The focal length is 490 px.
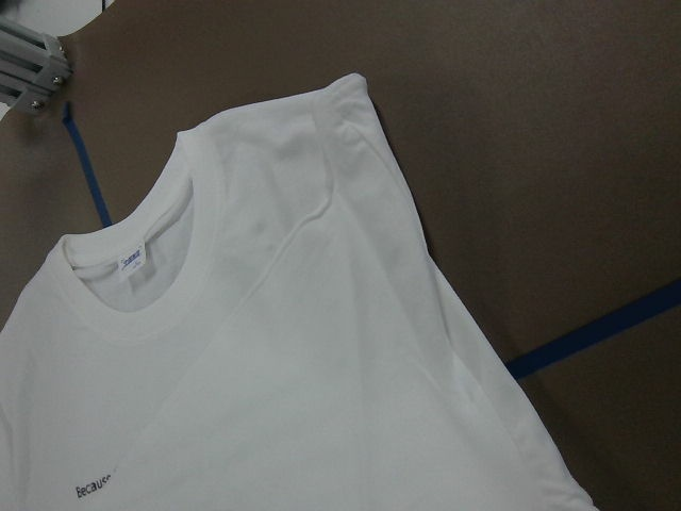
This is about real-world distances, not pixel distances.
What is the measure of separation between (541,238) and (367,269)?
0.10 metres

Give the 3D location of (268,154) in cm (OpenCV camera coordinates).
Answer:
(-4.9, -6.6, 32.9)

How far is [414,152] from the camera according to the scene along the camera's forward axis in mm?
285

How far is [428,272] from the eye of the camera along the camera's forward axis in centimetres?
26.0

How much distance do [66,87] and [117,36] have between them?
2.72 inches

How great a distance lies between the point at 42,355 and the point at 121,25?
0.948 feet

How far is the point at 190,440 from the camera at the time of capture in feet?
1.13

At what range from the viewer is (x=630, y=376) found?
0.753 feet

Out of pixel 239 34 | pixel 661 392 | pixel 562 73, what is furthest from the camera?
pixel 239 34

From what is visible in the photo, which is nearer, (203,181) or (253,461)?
(253,461)

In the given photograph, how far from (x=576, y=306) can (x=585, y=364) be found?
2.8 centimetres

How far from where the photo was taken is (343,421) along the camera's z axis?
0.29 meters

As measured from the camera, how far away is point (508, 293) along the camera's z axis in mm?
257

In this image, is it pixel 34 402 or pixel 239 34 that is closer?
pixel 239 34

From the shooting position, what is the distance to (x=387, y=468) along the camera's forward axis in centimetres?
27.6

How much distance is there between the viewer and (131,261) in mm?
382

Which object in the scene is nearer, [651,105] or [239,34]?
[651,105]

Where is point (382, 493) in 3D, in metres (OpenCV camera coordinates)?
(0.023, 0.135, 0.277)

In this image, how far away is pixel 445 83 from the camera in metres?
0.28

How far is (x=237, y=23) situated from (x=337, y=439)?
0.29 meters

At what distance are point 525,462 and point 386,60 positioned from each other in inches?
9.22

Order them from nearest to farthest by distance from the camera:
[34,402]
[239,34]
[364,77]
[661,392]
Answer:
[661,392], [364,77], [239,34], [34,402]

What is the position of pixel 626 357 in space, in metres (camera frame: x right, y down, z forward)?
(0.134, 0.049, 0.231)
